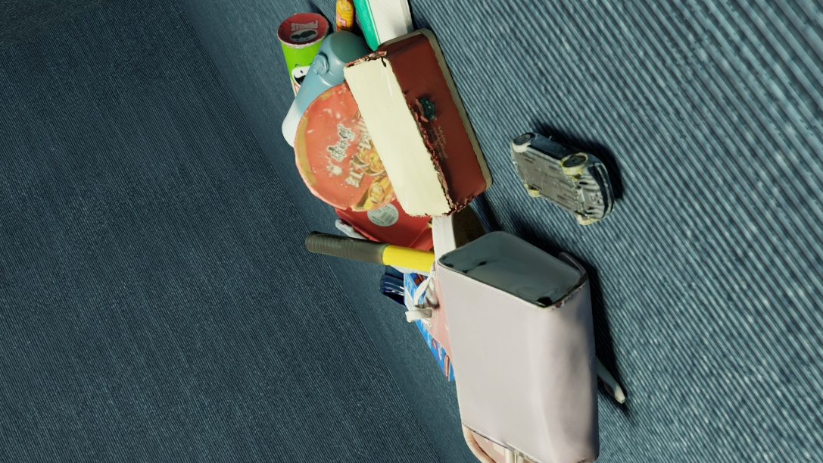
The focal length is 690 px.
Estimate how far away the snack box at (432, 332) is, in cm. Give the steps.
Opposite edges: (426, 275), (449, 381)
Actual span across the line of sight ≈ 15.5 cm
Span in the image = sqrt((449 - 426)^2 + (381 - 275)^2) = 108 px
Depth = focal length * actual span / span in the image = 690 * 15.5 / 108 = 99.0 cm
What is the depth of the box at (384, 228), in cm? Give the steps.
Opposite edges: (335, 211), (431, 230)
Actual span across the line of sight ≈ 14.3 cm
Span in the image = sqrt((431 - 335)^2 + (230 - 211)^2) = 98 px
Depth = focal length * actual span / span in the image = 690 * 14.3 / 98 = 100.7 cm
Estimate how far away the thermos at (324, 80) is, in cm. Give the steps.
Opposite edges: (360, 37), (282, 132)
Actual span across the line of sight ≈ 16.0 cm
Span in the image = sqrt((360 - 282)^2 + (132 - 37)^2) = 123 px
Depth = focal length * actual span / span in the image = 690 * 16.0 / 123 = 89.8 cm
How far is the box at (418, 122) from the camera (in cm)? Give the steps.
Opposite edges: (384, 42), (454, 211)
Actual span across the line of sight ≈ 17.7 cm
Span in the image = sqrt((454 - 384)^2 + (211 - 42)^2) = 183 px
Depth = focal length * actual span / span in the image = 690 * 17.7 / 183 = 66.7 cm
